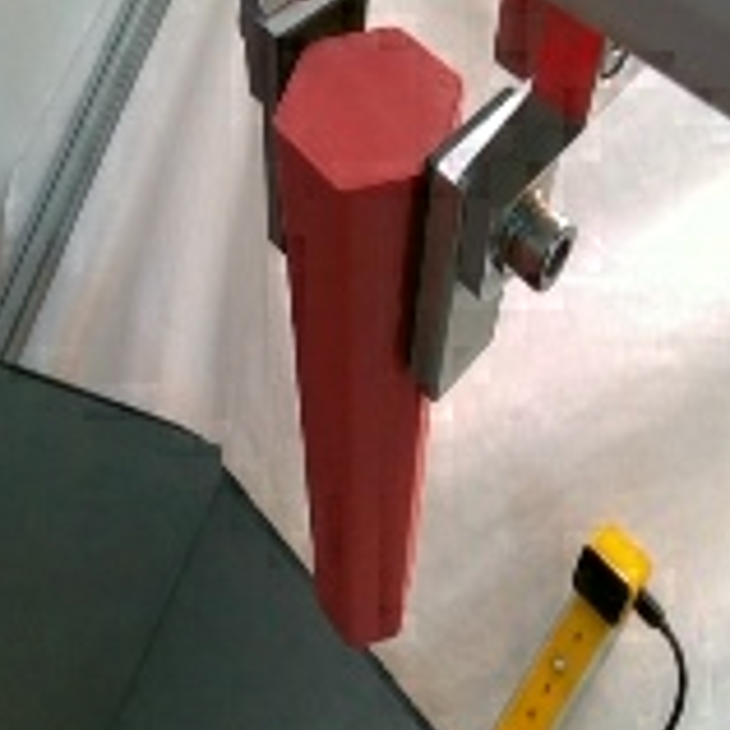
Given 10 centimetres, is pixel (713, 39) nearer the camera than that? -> Yes.
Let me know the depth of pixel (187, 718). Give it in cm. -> About 52.9 centimetres from the camera.
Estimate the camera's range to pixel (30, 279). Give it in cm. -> It's roughly 95.0 centimetres from the lens.
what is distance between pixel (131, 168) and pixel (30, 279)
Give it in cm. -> I get 18.2 centimetres.
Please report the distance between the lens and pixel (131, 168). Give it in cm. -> 92.8 centimetres.
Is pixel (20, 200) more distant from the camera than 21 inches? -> Yes.
